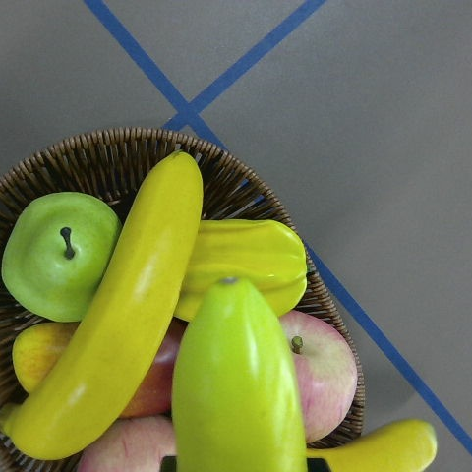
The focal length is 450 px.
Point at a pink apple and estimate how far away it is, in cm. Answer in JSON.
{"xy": [324, 359], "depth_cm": 28.0}
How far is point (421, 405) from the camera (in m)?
0.384
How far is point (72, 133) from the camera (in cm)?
30.6
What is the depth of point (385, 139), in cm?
36.1
